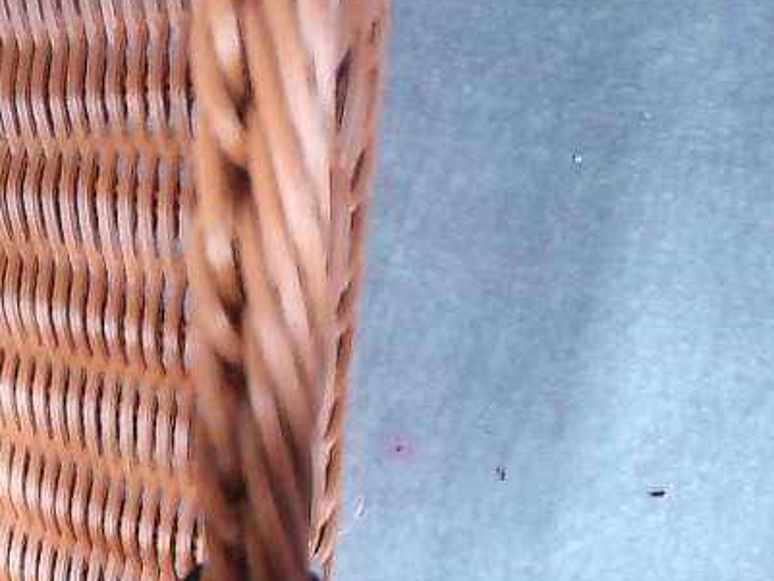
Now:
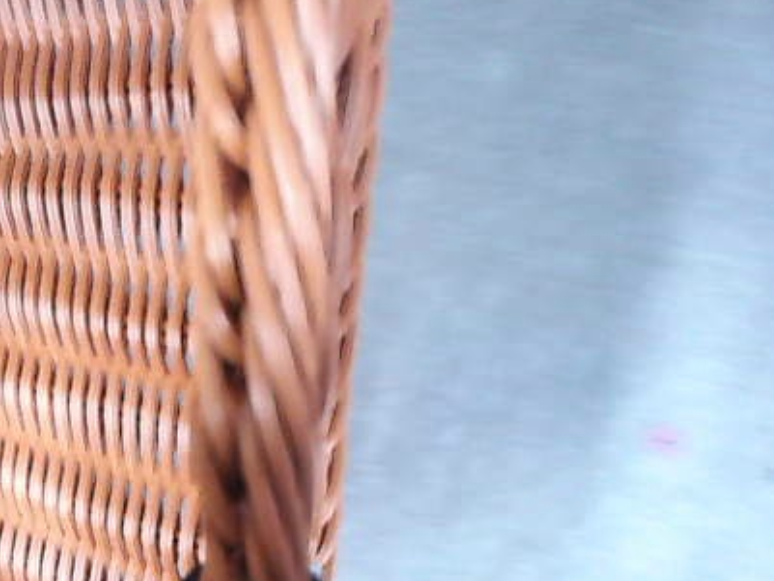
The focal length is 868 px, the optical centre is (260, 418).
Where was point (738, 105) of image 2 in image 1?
[430, 133]
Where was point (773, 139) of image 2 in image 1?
[464, 163]
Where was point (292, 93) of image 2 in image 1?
moved
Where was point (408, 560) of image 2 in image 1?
out of view
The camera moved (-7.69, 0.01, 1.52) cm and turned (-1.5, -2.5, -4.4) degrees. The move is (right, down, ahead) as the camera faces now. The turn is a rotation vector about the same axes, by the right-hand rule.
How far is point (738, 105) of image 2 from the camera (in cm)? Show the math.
In image 1: (430, 133)
Lens distortion: small
Corrected for the turn = (430, 133) rotated by (1.5, 2.5, 4.4) degrees = (494, 120)
Shift in x = 494 - 738 = -244 px
Pixels from centre = 494 - 260 = 234 px
Depth = (focal length * move right - pixels from centre * move ahead) / shift = (868 * (-7.69) - 234 * 1.52) / (-244) = (-6674.92 - 355.68) / (-244) = -7030.6 / (-244) = 28.8 cm
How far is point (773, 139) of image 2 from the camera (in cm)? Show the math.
In image 1: (464, 163)
Lens distortion: small
Corrected for the turn = (464, 163) rotated by (1.5, 2.5, 4.4) degrees = (526, 153)
Shift in x = 526 - 773 = -247 px
Pixels from centre = 526 - 260 = 266 px
Depth = (focal length * move right - pixels from centre * move ahead) / shift = (868 * (-7.69) - 266 * 1.52) / (-247) = (-6674.92 - 404.32) / (-247) = -7079.24 / (-247) = 28.7 cm
